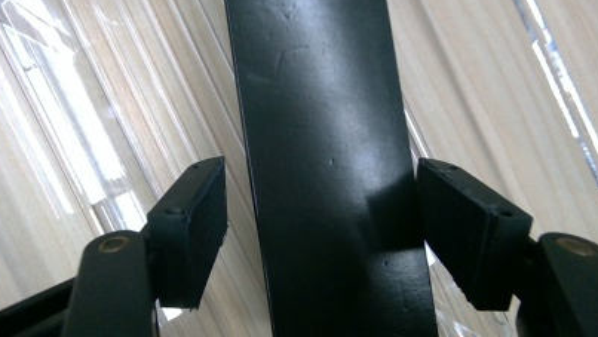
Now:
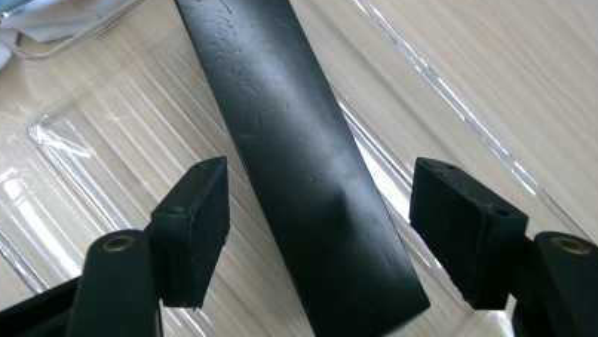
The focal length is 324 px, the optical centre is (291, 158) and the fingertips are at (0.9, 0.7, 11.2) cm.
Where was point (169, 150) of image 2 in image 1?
[157, 74]
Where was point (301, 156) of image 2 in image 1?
[327, 128]
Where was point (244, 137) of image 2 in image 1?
[253, 78]
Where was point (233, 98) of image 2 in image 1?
[252, 18]
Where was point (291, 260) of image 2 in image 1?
[274, 266]
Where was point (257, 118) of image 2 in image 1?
[279, 56]
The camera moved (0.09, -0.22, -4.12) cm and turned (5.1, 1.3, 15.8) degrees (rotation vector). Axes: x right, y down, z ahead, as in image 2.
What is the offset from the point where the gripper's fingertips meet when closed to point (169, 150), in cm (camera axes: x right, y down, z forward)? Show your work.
In image 1: (157, 74)
Lens distortion: small
Without the rotation = (157, 74) rotated by (-5.1, -1.3, -15.8) degrees = (136, 143)
Disparity in x = 136 − 169 = -33 px
Pixels from centre = 136 − 291 = -155 px
Depth = (focal length × move right − pixels from centre × move ahead) ÷ disparity = (324 × 0.09 − (-155) × (-4.12)) ÷ (-33) = (29.16 − 638.6) ÷ (-33) = -609.44 ÷ (-33) = 18.5 cm
Right of the camera = (x − centre x) × depth ÷ focal length = (169 − 291) × 18.5 ÷ 324 = -7.0 cm
Down from the camera = (y − centre y) × depth ÷ focal length = (150 − 158) × 18.5 ÷ 324 = -0.5 cm
From the fingertips = (right, down, depth) − fingertips = (-7.0, -0.5, 18.5) − (0.9, 0.7, 11.2) = (-7.9, -1.2, 7.3) cm
If I closed now, would that point be between the fingertips? no
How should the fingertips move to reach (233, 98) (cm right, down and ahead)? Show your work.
In image 1: (252, 18)
Lens distortion: small
Without the rotation = (252, 18) rotated by (-5.1, -1.3, -15.8) degrees = (214, 66)
Disparity in y = 66 − 98 = -32 px
Pixels from centre = 66 − 158 = -92 px
Depth = (focal length × move down − pixels from centre × move ahead) ÷ disparity = (324 × (-0.22) − (-92) × (-4.12)) ÷ (-32) = (-71.28 − 379.04) ÷ (-32) = -450.32 ÷ (-32) = 14.1 cm
Right of the camera = (x − centre x) × depth ÷ focal length = (233 − 291) × 14.1 ÷ 324 = -2.5 cm
Down from the camera = (y − centre y) × depth ÷ focal length = (98 − 158) × 14.1 ÷ 324 = -2.6 cm
From the fingertips = (right, down, depth) − fingertips = (-2.5, -2.6, 14.1) − (0.9, 0.7, 11.2) = (-3.4, -3.3, 2.9) cm
If I closed now, would that point be between the fingertips? no
